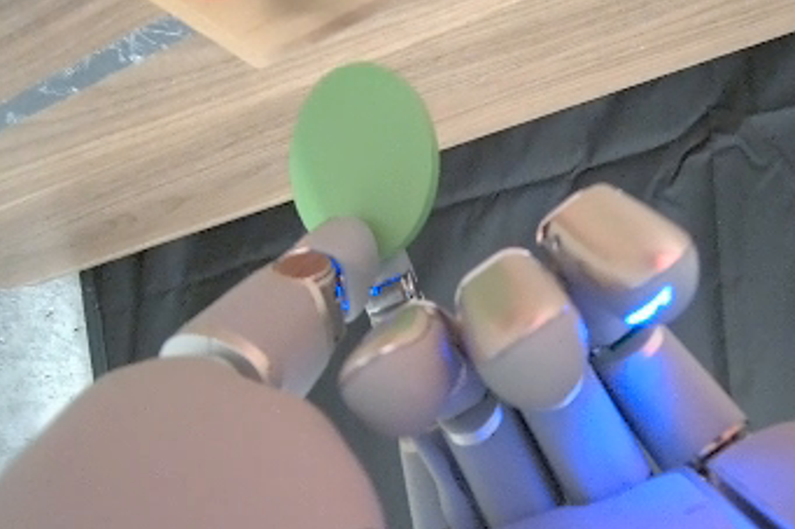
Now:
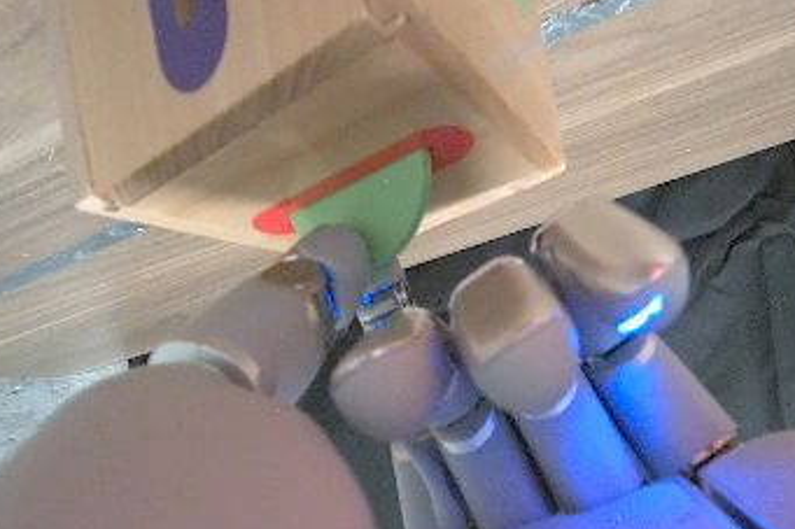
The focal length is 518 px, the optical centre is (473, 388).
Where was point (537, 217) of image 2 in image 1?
[496, 121]
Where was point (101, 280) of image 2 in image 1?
[39, 156]
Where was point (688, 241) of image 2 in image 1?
[642, 151]
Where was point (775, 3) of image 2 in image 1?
out of view
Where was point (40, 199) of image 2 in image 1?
out of view
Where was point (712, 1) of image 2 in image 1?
out of view
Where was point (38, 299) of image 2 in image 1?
out of view
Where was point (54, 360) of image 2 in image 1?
out of view
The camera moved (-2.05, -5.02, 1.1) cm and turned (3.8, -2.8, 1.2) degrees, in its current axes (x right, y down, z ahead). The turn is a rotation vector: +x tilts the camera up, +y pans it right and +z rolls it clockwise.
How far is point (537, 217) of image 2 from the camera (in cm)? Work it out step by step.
Same point in image 1: (496, 121)
Lens distortion: small, but non-square pixels can throw off triangulation
Depth ~ 48.7 cm
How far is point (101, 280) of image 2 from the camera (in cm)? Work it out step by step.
Same point in image 1: (39, 156)
Lens distortion: small, but non-square pixels can throw off triangulation
Depth ~ 40.6 cm
